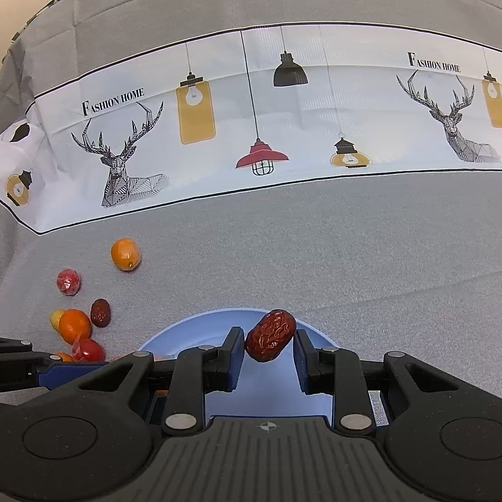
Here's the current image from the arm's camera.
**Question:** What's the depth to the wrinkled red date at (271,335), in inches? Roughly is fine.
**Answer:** about 6 in

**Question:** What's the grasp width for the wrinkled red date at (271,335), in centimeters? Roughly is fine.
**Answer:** about 2 cm

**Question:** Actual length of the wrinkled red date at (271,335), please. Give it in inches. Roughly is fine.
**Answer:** about 1 in

